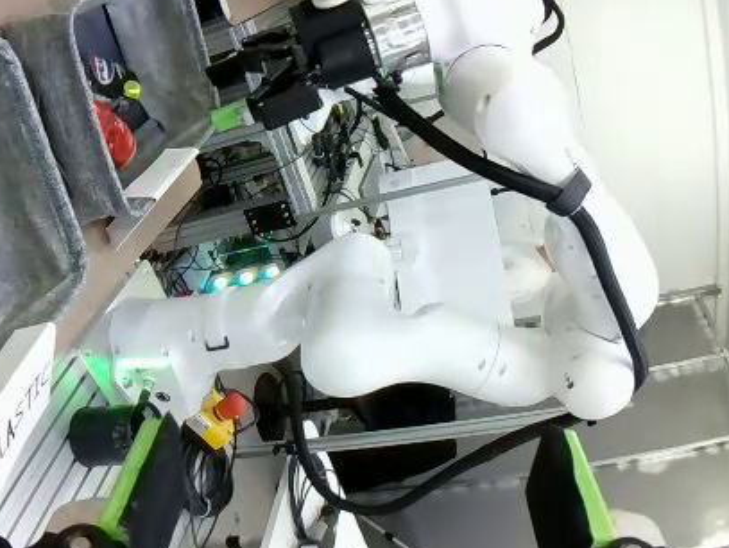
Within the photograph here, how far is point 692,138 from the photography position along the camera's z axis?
3.042 meters

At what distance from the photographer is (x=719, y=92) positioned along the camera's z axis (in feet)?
9.389

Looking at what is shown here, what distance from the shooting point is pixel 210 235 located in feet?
6.731

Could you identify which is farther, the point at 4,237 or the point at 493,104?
the point at 493,104

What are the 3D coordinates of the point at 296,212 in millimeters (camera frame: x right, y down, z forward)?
(-200, -184, 1913)

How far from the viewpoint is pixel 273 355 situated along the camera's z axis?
86.0cm

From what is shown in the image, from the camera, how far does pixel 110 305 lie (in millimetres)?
874

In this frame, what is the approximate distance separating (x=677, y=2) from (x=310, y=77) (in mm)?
2905

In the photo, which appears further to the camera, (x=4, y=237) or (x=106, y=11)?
(x=106, y=11)

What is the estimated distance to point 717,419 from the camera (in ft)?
9.232

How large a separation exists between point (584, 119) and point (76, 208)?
299.8cm

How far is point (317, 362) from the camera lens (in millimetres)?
777

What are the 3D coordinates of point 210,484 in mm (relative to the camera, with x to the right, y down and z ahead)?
(-254, 353, 1026)

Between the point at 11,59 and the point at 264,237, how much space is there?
1.787 metres

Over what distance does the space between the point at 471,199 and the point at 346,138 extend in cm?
46.3

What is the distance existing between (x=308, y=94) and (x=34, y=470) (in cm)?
54.5

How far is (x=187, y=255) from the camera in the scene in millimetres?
2282

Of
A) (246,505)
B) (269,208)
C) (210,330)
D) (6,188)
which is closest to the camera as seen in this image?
(6,188)

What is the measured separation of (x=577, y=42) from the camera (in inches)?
116.19

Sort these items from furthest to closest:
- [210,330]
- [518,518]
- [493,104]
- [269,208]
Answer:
1. [518,518]
2. [269,208]
3. [210,330]
4. [493,104]

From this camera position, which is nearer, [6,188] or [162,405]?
[6,188]

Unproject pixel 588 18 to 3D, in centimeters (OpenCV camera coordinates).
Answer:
(110.7, -123.8, 288.4)

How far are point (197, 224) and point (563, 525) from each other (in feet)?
6.608
